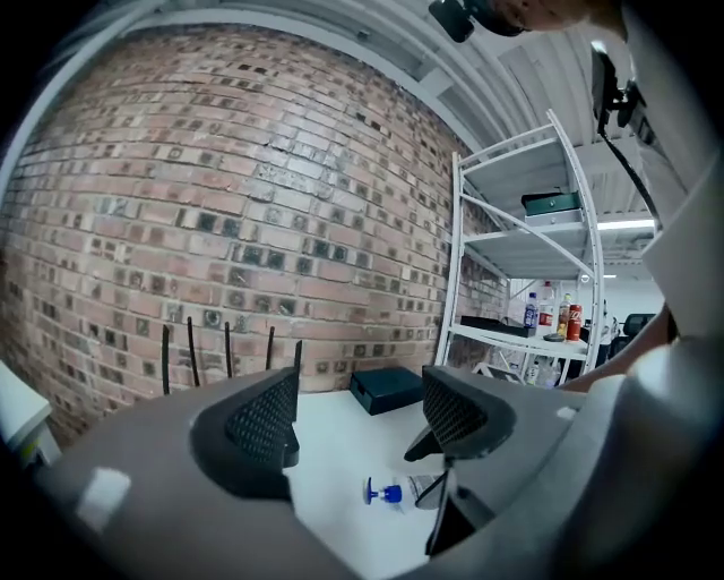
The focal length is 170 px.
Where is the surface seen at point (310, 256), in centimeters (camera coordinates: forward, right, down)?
(47.3, -14.1, -8.5)

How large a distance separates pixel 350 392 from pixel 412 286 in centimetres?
46.0

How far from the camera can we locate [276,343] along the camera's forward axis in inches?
17.02

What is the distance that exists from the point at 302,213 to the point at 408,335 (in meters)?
0.592

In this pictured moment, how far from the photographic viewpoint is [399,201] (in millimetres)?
633

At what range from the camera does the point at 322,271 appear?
49.3 cm

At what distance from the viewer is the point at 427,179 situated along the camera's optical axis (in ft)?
2.357

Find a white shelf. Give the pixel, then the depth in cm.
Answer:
(510, 245), 62.6 cm

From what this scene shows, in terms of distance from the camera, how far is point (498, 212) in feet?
1.851

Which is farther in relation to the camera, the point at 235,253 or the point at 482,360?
the point at 482,360

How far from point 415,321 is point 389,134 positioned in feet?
2.733

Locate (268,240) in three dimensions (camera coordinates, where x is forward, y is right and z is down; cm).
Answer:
(41.6, -24.3, -12.1)

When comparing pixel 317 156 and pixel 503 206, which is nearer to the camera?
pixel 317 156

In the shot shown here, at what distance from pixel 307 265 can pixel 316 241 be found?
0.075 meters

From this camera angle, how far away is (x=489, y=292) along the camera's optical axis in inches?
42.08

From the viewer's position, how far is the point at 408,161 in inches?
25.99

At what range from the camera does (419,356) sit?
2.328ft

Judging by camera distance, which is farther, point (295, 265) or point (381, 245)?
point (381, 245)
